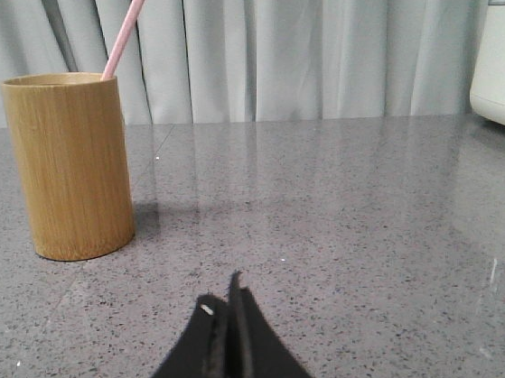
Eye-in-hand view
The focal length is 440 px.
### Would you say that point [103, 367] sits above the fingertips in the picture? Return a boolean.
false

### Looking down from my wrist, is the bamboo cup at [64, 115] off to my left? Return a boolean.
true

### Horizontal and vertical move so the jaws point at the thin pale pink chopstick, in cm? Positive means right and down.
(-6.8, -7.9)

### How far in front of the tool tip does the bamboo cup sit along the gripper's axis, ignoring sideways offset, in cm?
20.1

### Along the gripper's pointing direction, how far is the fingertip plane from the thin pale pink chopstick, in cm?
24.0

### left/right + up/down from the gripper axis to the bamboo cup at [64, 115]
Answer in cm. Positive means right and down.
(-10.7, -2.2)

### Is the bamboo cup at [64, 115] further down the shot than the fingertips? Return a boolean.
false

